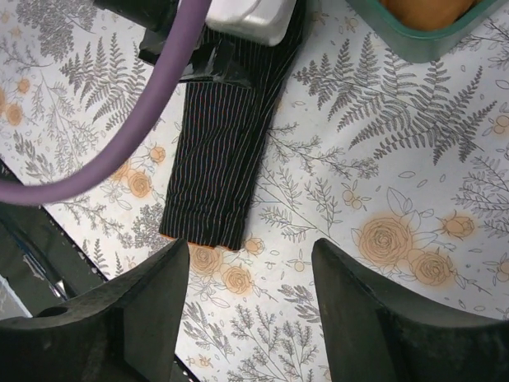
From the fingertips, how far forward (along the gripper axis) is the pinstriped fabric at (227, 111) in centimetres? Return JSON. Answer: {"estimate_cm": 19.0}
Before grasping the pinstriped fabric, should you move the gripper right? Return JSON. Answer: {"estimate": false}
